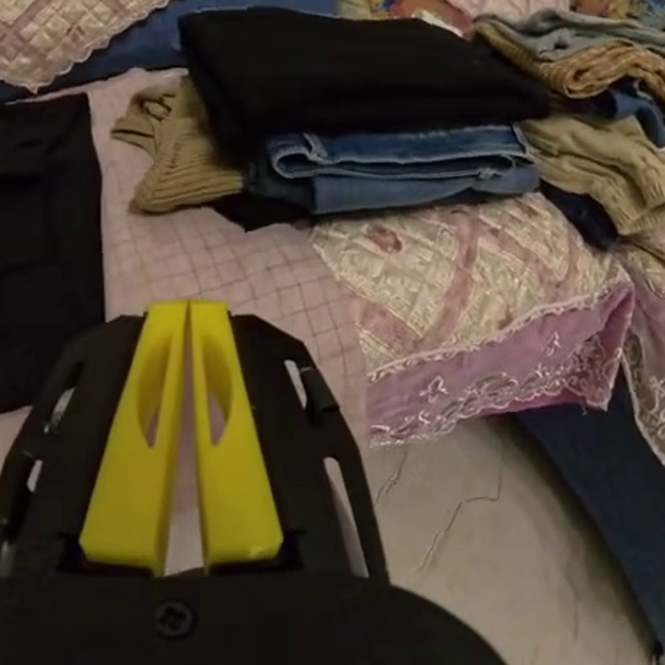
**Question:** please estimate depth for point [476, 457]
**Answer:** 91.4 centimeters

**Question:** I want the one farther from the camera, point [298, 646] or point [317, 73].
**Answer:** Point [317, 73]

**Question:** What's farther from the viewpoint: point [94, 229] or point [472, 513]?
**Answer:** Point [472, 513]

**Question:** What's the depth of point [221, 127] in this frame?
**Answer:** 28.8 centimeters

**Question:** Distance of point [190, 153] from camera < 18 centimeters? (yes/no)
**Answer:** No

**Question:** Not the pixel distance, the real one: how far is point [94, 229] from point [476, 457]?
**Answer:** 89.6 centimeters

